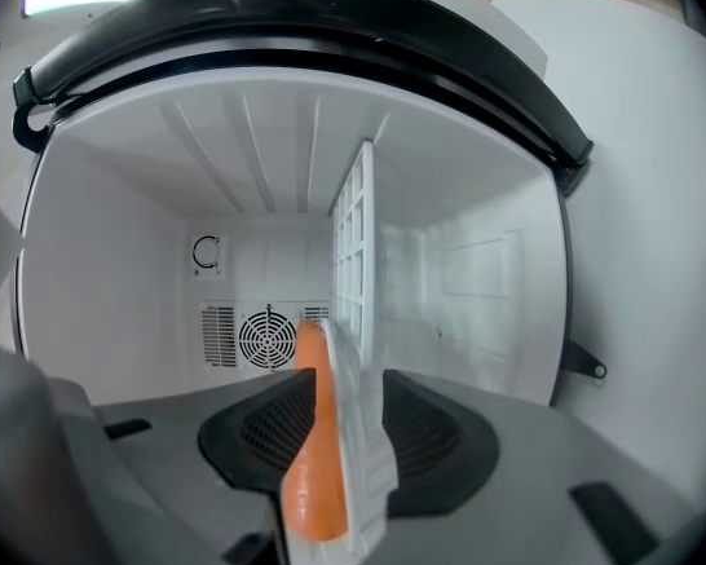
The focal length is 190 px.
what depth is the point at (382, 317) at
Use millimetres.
298 mm

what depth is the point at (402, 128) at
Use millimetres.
108 mm

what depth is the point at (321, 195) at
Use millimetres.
204 mm

